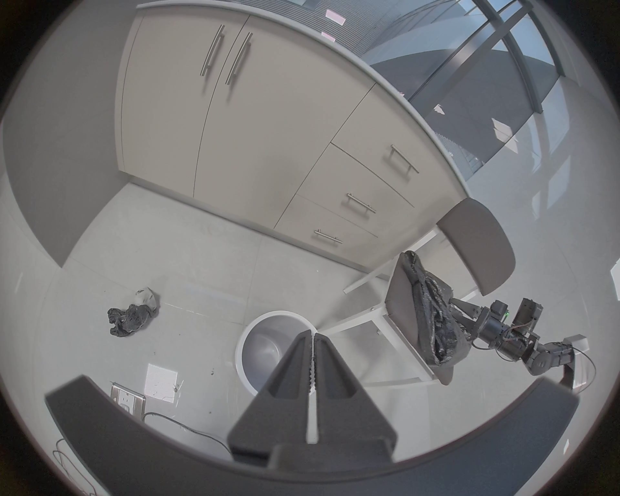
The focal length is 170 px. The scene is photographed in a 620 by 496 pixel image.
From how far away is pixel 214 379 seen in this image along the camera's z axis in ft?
1.311

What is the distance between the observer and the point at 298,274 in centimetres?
82.3

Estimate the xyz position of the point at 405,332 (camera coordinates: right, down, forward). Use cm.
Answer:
(23.5, 20.6, 35.0)

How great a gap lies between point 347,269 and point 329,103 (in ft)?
2.925

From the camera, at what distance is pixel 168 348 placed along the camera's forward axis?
374 mm

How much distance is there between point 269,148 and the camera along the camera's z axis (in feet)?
1.498

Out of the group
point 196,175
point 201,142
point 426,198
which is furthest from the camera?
point 426,198

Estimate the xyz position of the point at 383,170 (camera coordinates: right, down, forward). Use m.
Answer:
(0.248, -0.264, 0.509)

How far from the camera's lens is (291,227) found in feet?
2.397

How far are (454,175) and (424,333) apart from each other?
0.583 metres

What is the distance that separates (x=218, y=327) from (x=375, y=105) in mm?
844

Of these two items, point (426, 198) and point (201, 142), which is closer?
point (201, 142)

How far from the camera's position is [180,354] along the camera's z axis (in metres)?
0.385

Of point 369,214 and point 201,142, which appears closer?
point 201,142

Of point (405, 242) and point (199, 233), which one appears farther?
point (405, 242)

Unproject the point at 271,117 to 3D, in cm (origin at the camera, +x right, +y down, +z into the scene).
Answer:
(-10.6, -36.4, 38.4)

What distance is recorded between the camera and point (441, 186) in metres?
0.531

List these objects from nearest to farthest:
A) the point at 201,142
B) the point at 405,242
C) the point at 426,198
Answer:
the point at 201,142 → the point at 426,198 → the point at 405,242

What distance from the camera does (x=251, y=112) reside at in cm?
36.8

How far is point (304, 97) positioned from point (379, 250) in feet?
2.489

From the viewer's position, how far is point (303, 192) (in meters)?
0.590

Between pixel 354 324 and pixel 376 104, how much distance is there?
2.078 ft

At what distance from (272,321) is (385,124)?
2.137 ft
